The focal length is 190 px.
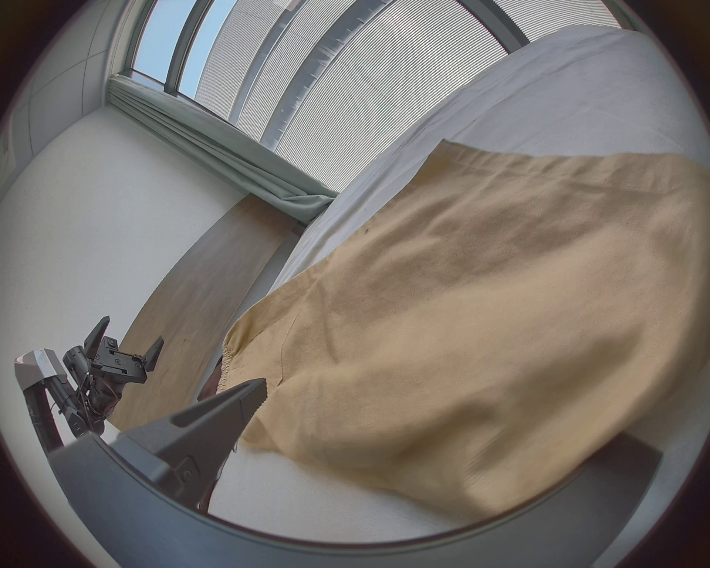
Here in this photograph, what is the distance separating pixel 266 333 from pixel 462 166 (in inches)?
12.20

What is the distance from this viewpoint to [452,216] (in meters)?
0.116

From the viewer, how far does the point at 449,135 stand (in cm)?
23.0

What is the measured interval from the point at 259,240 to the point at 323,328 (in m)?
1.083

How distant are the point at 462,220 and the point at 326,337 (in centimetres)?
12.9

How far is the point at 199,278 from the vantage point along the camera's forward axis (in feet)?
2.540

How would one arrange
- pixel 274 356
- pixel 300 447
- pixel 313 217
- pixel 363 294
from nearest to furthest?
pixel 300 447
pixel 363 294
pixel 274 356
pixel 313 217

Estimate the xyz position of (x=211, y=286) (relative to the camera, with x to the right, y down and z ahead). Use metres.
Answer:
(-0.688, 0.006, 0.801)

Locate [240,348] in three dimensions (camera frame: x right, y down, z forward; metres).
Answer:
(-0.200, 0.113, 0.299)

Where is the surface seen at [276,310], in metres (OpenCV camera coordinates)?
(-0.116, 0.038, 0.275)

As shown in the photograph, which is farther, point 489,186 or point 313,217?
point 313,217

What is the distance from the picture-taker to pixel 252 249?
1009mm

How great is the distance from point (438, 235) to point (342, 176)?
1128mm

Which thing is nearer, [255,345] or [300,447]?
[300,447]

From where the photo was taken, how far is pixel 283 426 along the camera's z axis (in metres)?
0.111

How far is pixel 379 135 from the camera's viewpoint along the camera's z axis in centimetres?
84.6

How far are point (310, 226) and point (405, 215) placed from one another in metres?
0.979

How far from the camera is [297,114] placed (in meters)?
0.813

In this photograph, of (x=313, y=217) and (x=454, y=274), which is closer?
(x=454, y=274)

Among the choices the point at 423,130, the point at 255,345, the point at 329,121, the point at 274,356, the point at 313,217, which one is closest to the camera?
the point at 274,356

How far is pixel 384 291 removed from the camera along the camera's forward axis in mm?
132

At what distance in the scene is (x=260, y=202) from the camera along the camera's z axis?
1.149 meters

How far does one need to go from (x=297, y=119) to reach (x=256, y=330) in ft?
3.728
